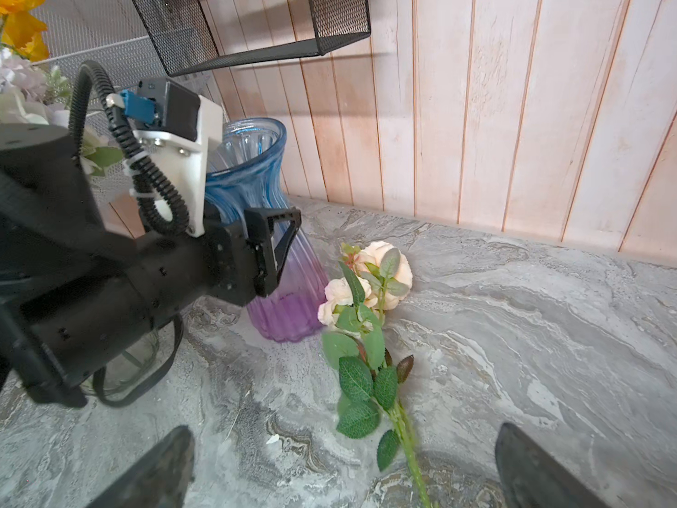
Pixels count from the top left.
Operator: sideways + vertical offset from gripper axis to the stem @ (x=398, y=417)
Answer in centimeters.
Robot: The in-plane displacement from the gripper axis to the stem @ (x=398, y=417) amounts to 5.5 cm to the right and 15.6 cm down.
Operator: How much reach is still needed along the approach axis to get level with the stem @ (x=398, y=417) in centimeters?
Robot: Estimated 13.1 cm.
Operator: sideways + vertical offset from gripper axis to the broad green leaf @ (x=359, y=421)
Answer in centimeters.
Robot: Go 1.9 cm to the right and 16.6 cm down.
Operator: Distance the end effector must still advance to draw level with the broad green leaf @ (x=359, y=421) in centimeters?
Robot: Around 13.5 cm to go.
